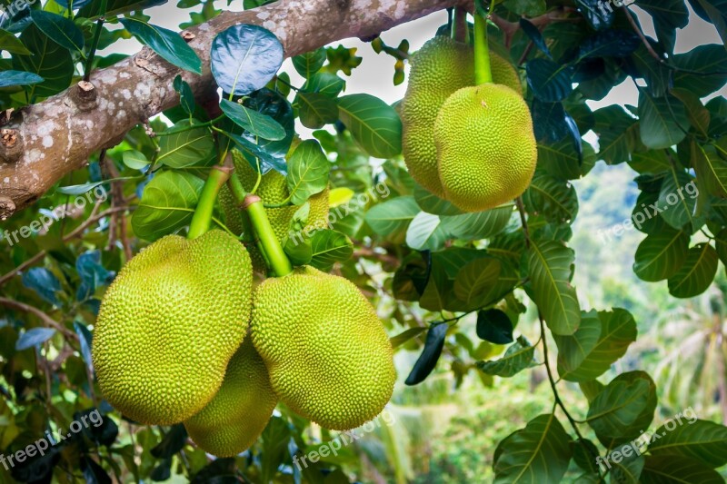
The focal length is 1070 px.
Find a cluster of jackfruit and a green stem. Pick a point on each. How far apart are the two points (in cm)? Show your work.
Cluster of jackfruit: pixel (237, 345), depth ~ 136.7 cm
Green stem: pixel (267, 236), depth ~ 144.9 cm
Difference in the image plane ~ 14.4 cm
Depth difference = 144.9 - 136.7 = 8.2 cm
Total distance = sqrt(difference in the image plane**2 + depth difference**2) = sqrt(14.4**2 + 8.2**2) = 16.6 cm
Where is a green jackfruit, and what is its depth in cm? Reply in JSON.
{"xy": [173, 326], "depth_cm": 131.1}
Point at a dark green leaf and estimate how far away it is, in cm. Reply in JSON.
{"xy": [164, 44], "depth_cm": 132.5}
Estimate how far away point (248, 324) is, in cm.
142.0
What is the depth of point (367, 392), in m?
1.358
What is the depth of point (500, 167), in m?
1.493
